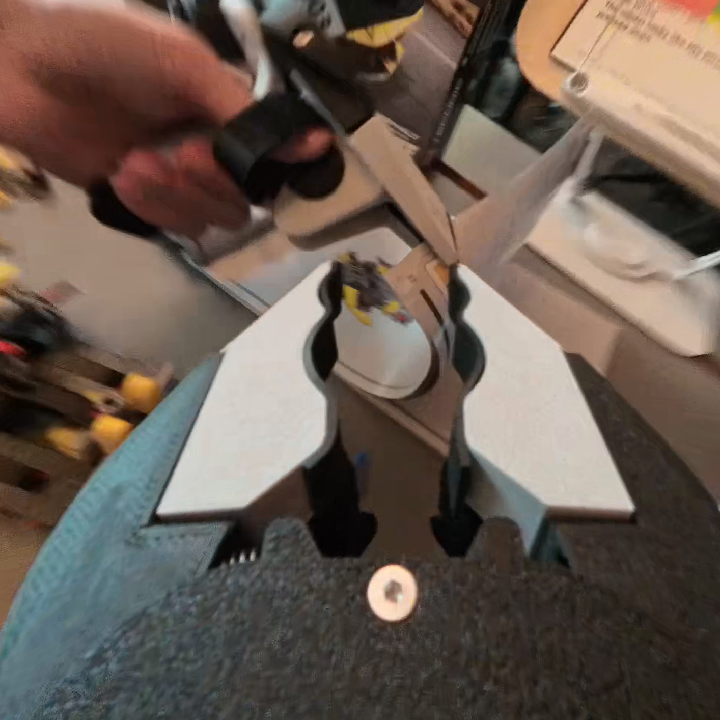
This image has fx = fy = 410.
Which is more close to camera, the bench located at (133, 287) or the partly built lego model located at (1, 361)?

the partly built lego model

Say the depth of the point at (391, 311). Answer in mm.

280 mm

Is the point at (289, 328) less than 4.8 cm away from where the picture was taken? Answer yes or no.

no

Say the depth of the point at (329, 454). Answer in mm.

75 mm

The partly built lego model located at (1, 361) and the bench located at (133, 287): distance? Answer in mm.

78 mm

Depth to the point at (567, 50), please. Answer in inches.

10.2 in

